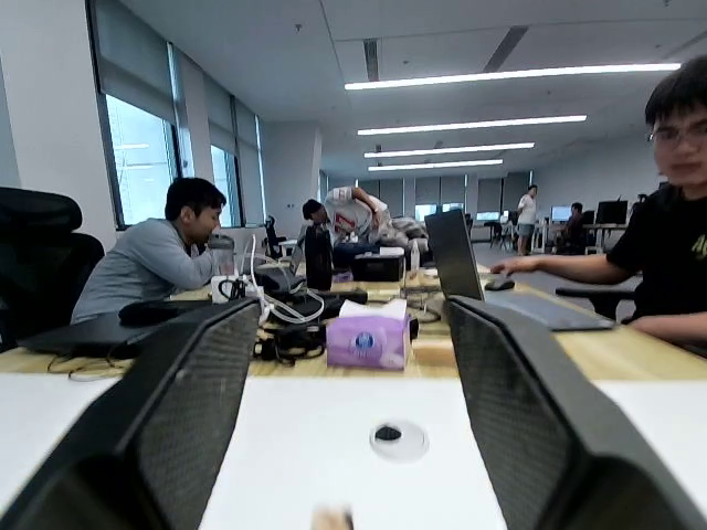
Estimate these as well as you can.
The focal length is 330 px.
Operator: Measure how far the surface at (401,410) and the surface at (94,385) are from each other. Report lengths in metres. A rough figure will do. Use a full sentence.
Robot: Between the surface at (401,410) and the surface at (94,385), the distance is 0.41 m.
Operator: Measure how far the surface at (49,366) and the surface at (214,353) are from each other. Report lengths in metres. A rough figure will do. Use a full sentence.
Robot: Between the surface at (49,366) and the surface at (214,353), the distance is 0.66 m.
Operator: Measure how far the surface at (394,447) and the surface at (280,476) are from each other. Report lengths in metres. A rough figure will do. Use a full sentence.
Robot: Between the surface at (394,447) and the surface at (280,476), the distance is 0.10 m.
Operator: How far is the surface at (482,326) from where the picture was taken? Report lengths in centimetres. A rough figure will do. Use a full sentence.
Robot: The depth of the surface at (482,326) is 8 cm.
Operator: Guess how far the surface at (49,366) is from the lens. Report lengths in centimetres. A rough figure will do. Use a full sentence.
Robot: Measured from the camera, the surface at (49,366) is 53 cm away.
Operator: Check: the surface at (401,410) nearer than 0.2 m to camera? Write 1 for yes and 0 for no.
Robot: 0
